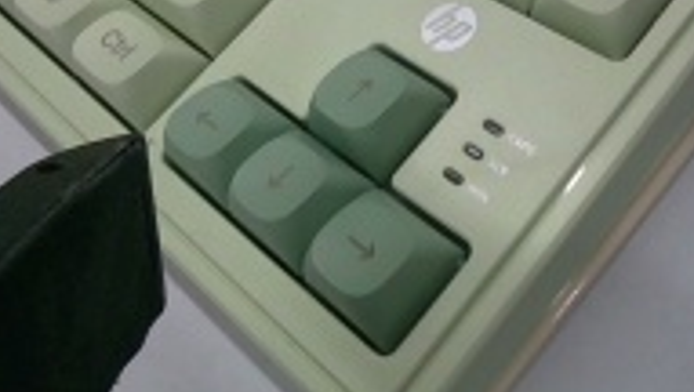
(1) So how far away from us is the arrow keys located at [310, 172] in this picture? Tell me briefly.
Solution: Looks like 124 mm.
(2) How far away does pixel [604, 176] sit from the point where this was shot? Tell me briefly.
Solution: Somewhere near 114 mm.
(3) Camera distance of pixel [85, 281]? Tell me briefly.
Solution: Around 80 mm.
(4) Any idea how far pixel [604, 176] is from the arrow keys located at [310, 172]? Tell me briefly.
Solution: That's roughly 45 mm.
(5) Estimate the distance from the camera to pixel [343, 183]. Tell me briefly.
Solution: Its depth is about 123 mm.
(6) How far from the camera would you say pixel [386, 343] is? Tell me briefly.
Solution: 116 mm or so.
(7) Give me the depth of pixel [245, 357]. Tell me briefly.
Solution: I'd estimate 146 mm.
